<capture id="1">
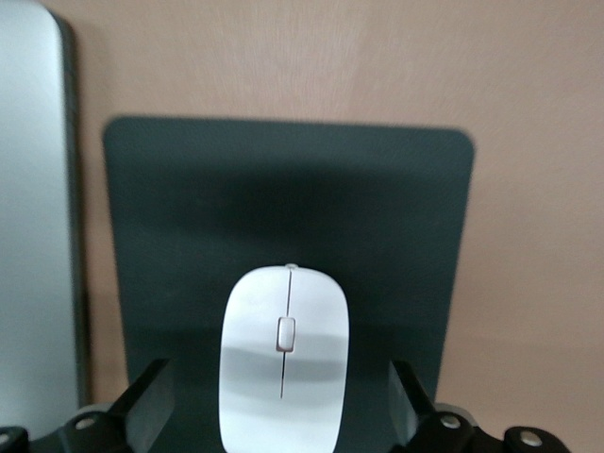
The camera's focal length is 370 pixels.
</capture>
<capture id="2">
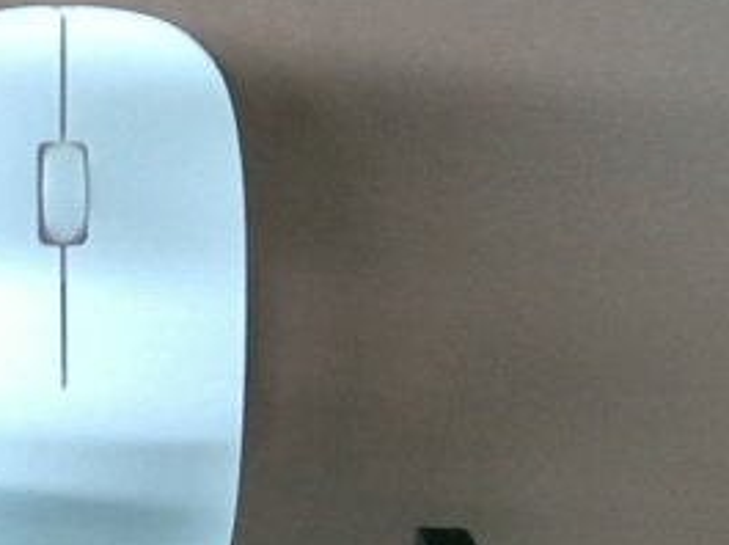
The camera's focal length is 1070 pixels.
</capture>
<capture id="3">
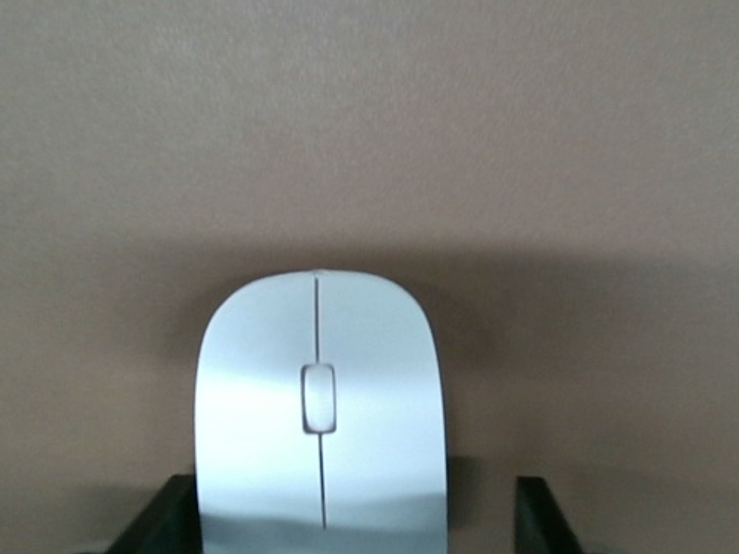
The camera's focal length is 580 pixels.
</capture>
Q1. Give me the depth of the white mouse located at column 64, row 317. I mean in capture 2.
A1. ~16.5 centimeters.

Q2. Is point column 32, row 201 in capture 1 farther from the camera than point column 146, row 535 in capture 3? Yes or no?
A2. Yes.

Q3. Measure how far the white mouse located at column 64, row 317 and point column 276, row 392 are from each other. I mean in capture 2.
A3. ~4.7 centimeters.

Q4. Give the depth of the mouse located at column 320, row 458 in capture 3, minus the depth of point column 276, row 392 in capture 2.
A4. -6.1 centimeters.

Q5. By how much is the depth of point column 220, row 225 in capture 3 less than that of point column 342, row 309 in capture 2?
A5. 5.2 centimeters.

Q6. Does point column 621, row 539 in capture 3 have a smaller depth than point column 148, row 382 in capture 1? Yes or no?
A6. No.

